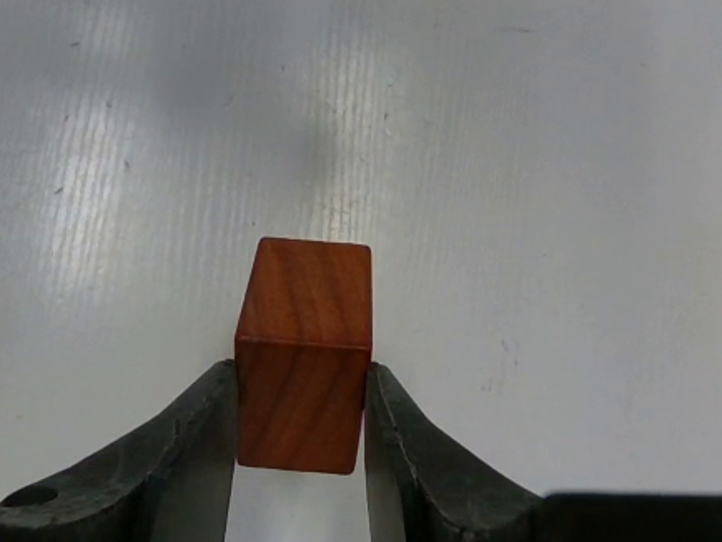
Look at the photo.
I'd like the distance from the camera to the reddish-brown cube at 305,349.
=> around 13.8 cm
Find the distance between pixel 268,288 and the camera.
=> around 15.0 cm
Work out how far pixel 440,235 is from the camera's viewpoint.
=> around 32.0 cm
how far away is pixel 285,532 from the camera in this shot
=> around 28.6 cm
